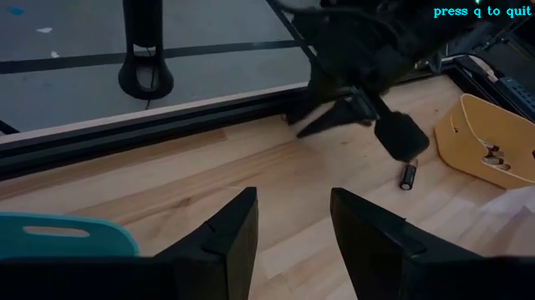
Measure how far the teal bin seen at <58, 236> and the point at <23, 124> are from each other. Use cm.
about 121.6 cm

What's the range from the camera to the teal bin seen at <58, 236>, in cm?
about 16.3 cm

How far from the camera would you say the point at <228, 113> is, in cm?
about 28.5 cm

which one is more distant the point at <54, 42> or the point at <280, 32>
the point at <280, 32>

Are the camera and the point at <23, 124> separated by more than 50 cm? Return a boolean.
true

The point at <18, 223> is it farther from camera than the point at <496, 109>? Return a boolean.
false

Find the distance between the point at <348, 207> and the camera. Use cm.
about 8.7 cm

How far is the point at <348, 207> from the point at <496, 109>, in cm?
about 44.4 cm

